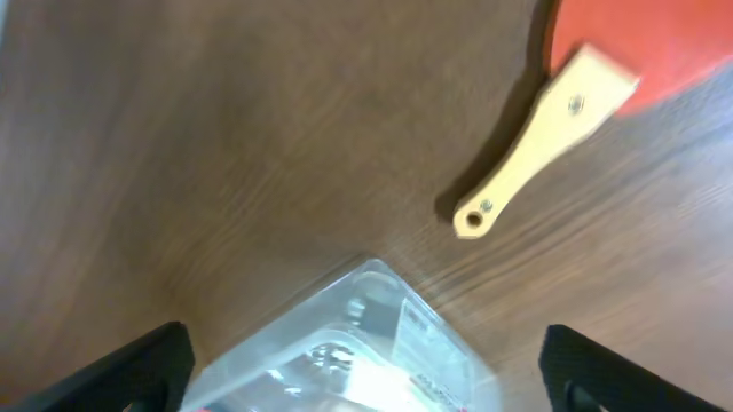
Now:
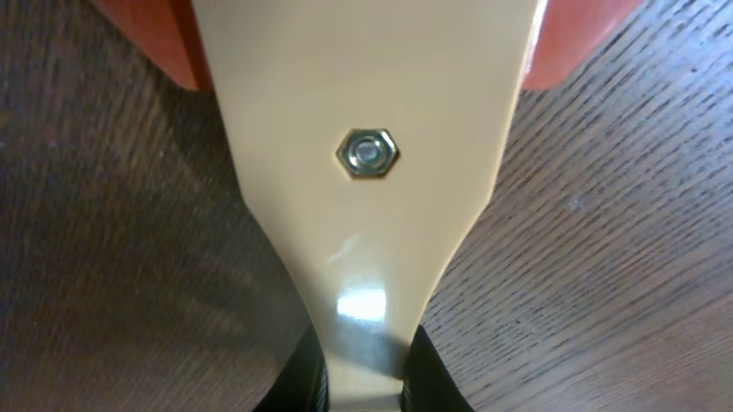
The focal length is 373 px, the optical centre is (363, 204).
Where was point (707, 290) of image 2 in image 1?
[638, 181]
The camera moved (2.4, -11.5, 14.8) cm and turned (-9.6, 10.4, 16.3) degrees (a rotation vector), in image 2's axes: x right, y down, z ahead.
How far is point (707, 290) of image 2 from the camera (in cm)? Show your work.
In image 1: (638, 181)
Lens distortion: small
Corrected for the turn = (638, 181) rotated by (9.6, -10.4, -16.3) degrees = (530, 60)
Shift in y = 60 − 290 = -230 px
Pixels from centre = 60 − 204 = -144 px
Depth = (focal length × move down − pixels from centre × move ahead) ÷ shift = (373 × (-11.5) − (-144) × 14.8) ÷ (-230) = (-4289.5 − (-2131.2)) ÷ (-230) = -2158.3 ÷ (-230) = 9.4 cm
